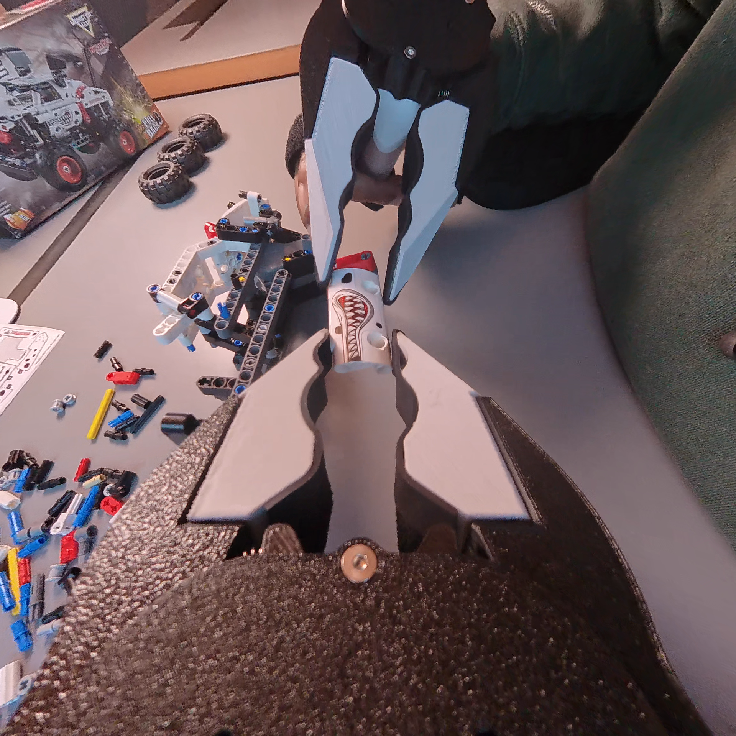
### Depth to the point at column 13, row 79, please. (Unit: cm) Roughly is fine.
approx. 34 cm

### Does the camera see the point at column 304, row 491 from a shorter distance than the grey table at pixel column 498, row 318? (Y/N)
Y

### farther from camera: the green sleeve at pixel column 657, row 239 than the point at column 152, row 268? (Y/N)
N

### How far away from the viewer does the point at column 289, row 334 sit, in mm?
approx. 245 mm

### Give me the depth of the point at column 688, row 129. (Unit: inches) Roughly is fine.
approx. 6 in

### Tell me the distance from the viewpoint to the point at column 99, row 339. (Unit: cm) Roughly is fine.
approx. 28 cm

